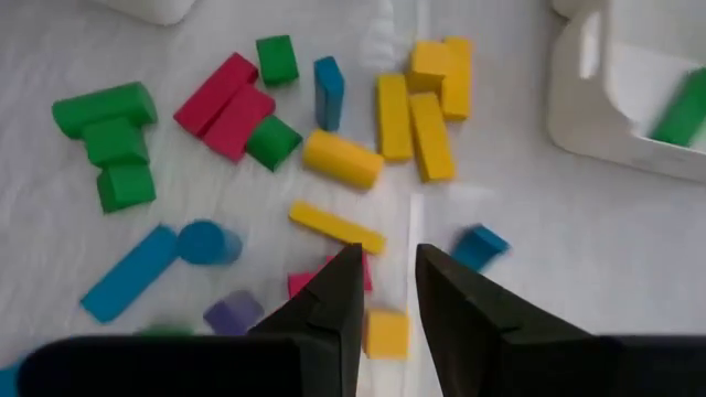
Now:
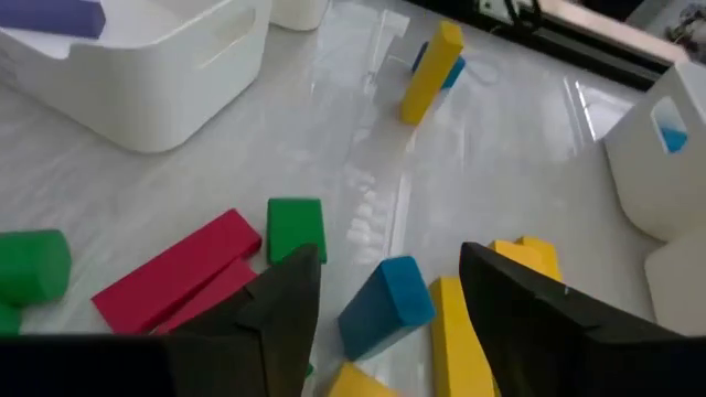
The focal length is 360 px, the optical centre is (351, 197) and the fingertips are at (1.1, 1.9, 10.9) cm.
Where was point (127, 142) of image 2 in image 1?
[152, 18]
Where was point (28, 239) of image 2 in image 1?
[127, 88]
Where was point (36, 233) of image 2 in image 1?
[129, 84]
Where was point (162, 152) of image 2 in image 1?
[177, 23]
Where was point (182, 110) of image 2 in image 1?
out of view
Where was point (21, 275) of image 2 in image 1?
[133, 106]
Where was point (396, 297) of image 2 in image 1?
[330, 90]
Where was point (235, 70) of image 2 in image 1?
out of view
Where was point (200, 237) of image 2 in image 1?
[219, 76]
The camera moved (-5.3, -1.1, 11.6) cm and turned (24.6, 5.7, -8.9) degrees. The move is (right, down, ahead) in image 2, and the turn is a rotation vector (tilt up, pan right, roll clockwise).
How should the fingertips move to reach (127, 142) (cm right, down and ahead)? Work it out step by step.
In image 1: (152, 18)
Lens distortion: small
Corrected for the turn = (152, 18) rotated by (-24.6, -5.7, 8.9) degrees = (148, 152)
Shift in x = 148 - 127 = 21 px
Pixels from centre = 148 - 351 = -203 px
Depth = (focal length * move right - pixels from centre * move ahead) / shift = (360 * (-5.3) - (-203) * 11.6) / 21 = (-1908 - (-2354.8)) / 21 = 446.8 / 21 = 21.3 cm
Right of the camera ~ -13.5 cm
Down from the camera ~ -3.2 cm
Offset = (right, down, depth) - fingertips = (-13.5, -3.2, 21.3) - (1.1, 1.9, 10.9) = (-14.6, -5.1, 10.4) cm
Between the fingers? no
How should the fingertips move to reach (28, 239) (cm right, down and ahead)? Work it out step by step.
In image 1: (127, 88)
Lens distortion: small
Corrected for the turn = (127, 88) rotated by (-24.6, -5.7, 8.9) degrees = (97, 207)
Shift in x = 97 - 28 = 69 px
Pixels from centre = 97 - 351 = -254 px
Depth = (focal length * move right - pixels from centre * move ahead) / shift = (360 * (-5.3) - (-254) * 11.6) / 69 = (-1908 - (-2946.4)) / 69 = 1038.4 / 69 = 15.0 cm
Right of the camera ~ -13.7 cm
Down from the camera ~ 1.8 cm
Offset = (right, down, depth) - fingertips = (-13.7, 1.8, 15.0) - (1.1, 1.9, 10.9) = (-14.8, -0.1, 4.1) cm
Between the fingers? no
